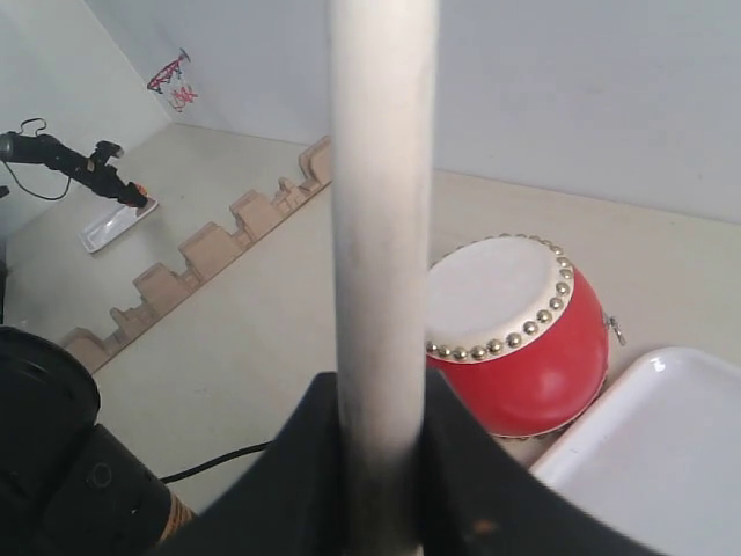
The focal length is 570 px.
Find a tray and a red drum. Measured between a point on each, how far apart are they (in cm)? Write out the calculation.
Tray: pixel (650, 460), depth ≈ 36.1 cm
Red drum: pixel (518, 330), depth ≈ 35.5 cm
Difference in the image plane ≈ 11.7 cm
Depth difference = 36.1 − 35.5 = 0.6 cm
Distance = √(difference in the image plane² + depth difference²) = √(11.7² + 0.6²) = 11.7 cm
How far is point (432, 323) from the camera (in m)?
0.391
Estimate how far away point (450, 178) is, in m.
0.752
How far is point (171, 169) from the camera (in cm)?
144.4
